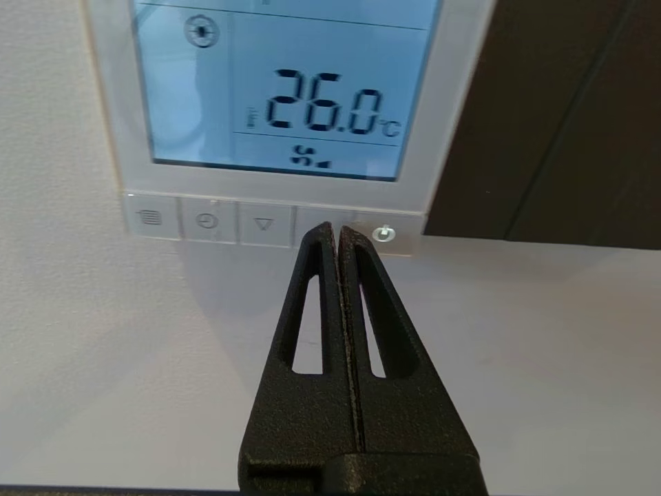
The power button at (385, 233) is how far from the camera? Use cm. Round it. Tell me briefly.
It's roughly 13 cm from the lens.
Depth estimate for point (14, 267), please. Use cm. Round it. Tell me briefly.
15 cm from the camera.
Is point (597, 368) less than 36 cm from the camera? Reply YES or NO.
YES.
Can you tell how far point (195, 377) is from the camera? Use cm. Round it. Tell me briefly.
I'd say 19 cm.
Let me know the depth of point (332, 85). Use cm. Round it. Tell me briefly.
The camera is 10 cm from point (332, 85).
